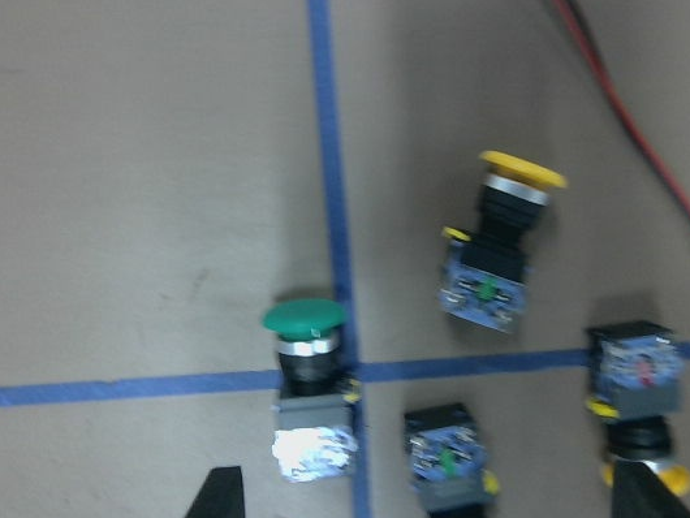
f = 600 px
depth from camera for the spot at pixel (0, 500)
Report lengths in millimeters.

310 mm, roughly.

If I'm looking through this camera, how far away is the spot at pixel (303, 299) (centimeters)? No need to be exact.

The camera is 29 cm from the spot at pixel (303, 299).

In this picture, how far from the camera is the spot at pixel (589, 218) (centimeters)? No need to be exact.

Approximately 29 cm.

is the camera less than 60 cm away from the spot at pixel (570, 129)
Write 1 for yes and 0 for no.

1

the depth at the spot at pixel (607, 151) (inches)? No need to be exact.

It's about 11 in away.

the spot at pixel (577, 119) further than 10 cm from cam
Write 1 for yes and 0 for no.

1

